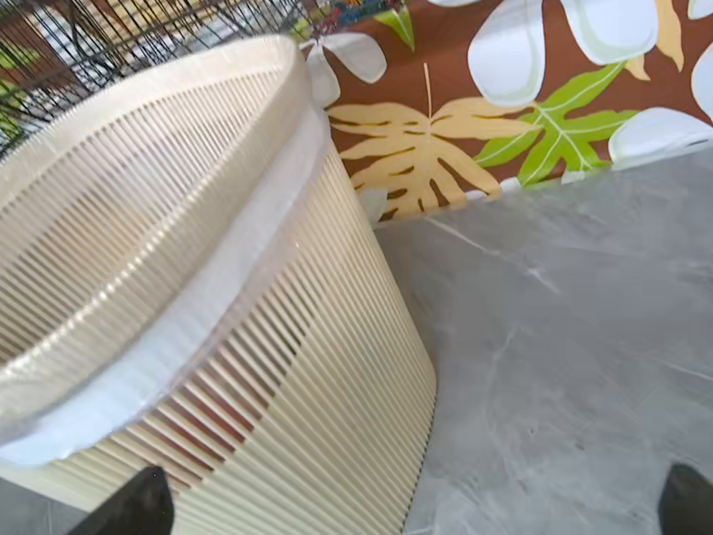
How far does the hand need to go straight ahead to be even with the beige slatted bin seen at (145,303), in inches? 3.2 in
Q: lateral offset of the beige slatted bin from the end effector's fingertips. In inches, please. Left: 3.7 in
